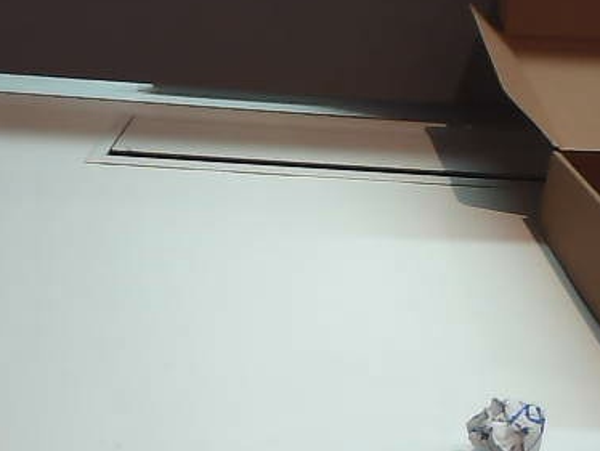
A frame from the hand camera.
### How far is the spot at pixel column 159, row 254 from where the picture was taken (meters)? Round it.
0.47

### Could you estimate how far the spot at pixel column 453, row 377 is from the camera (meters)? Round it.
0.36

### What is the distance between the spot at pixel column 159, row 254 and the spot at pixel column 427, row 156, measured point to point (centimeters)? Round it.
28

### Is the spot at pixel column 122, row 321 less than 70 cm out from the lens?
Yep.

